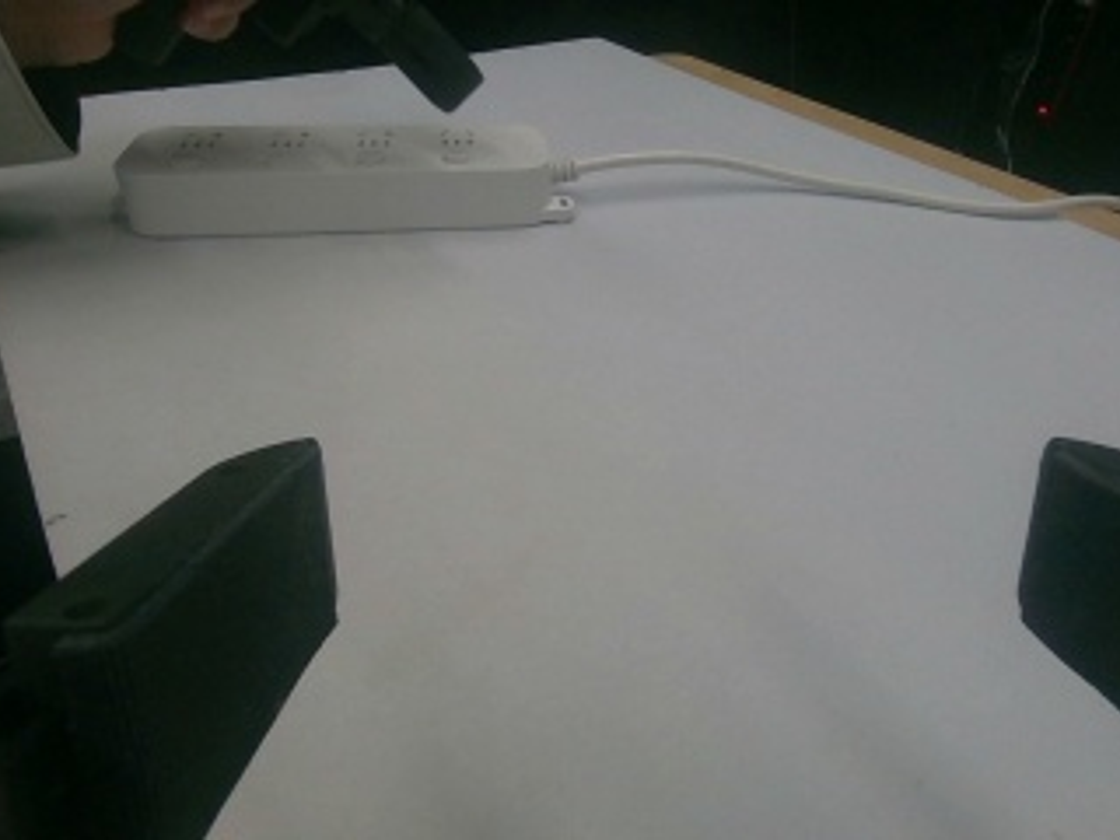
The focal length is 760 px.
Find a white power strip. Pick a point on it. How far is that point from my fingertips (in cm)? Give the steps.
Where the fingertips would meet: at (653, 463), depth ~ 11.2 cm
White power strip: at (232, 180), depth ~ 35.1 cm
Ahead = object depth - fingertip depth = 35.1 - 11.2 = 23.9 cm
Right of the fingertips ~ -17.6 cm
Down from the fingertips ~ -11.7 cm
Straight-line distance = sqrt(ahead**2 + right**2 + down**2) = sqrt(23.9**2 + (-17.6)**2 + (-11.7)**2) = 31.9 cm
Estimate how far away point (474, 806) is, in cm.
16.3
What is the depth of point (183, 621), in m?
0.06
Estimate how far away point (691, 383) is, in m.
0.29
